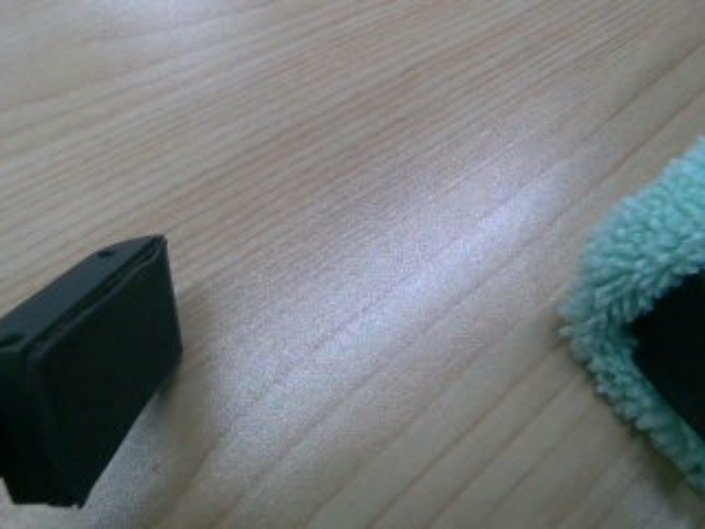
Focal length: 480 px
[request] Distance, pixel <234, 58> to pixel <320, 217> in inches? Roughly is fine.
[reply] 2in.
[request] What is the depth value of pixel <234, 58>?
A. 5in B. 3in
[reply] A
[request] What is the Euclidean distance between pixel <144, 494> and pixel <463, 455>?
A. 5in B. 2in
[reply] B
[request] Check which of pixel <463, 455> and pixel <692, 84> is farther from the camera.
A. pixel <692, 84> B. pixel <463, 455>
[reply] A
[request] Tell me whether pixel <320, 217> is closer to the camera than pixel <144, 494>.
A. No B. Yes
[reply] A
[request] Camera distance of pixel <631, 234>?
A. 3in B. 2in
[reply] A
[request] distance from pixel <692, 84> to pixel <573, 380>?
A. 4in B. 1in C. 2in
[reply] A
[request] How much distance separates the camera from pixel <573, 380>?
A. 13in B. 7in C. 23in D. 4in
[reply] D
